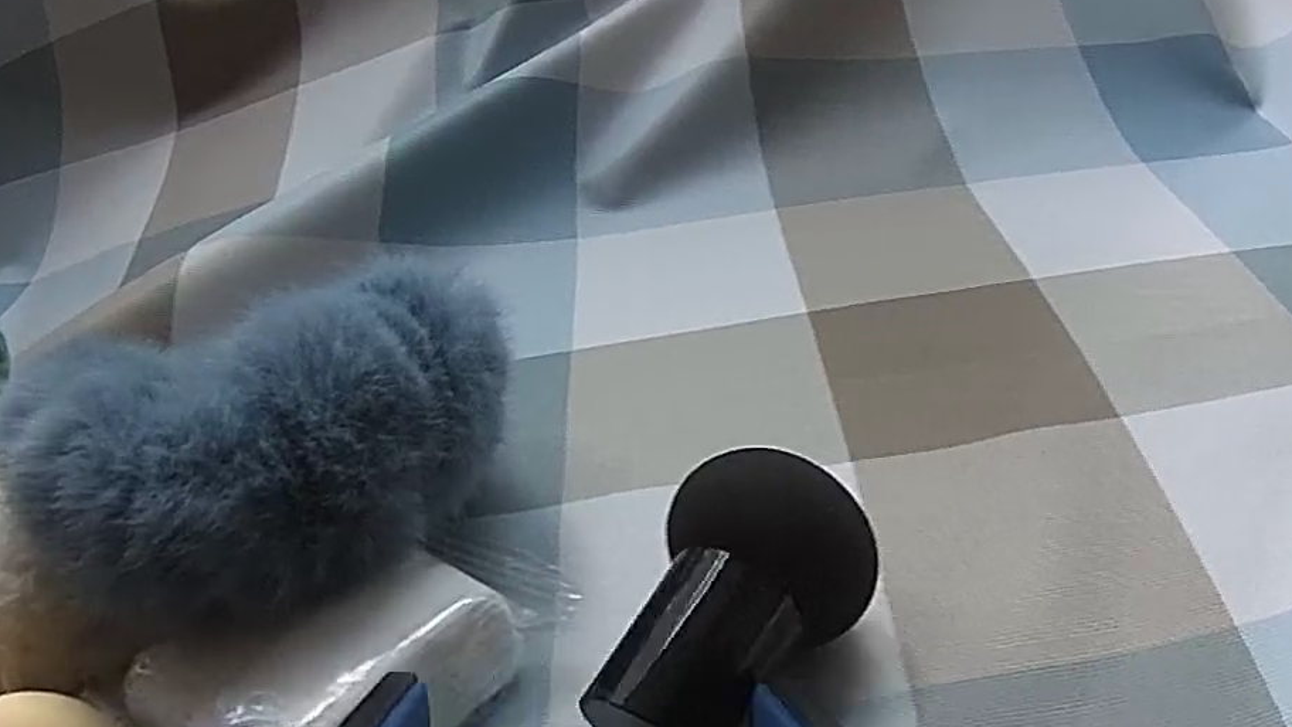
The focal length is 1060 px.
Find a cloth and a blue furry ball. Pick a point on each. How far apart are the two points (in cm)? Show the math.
Cloth: pixel (890, 82), depth ≈ 33.5 cm
Blue furry ball: pixel (252, 472), depth ≈ 15.9 cm
Difference across the image ≈ 20.0 cm
Depth difference = 33.5 − 15.9 = 17.6 cm
Total distance = √(difference across the image² + depth difference²) = √(20.0² + 17.6²) = 26.6 cm
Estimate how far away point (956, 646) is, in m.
0.172
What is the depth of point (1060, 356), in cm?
23.0
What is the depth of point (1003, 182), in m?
0.303
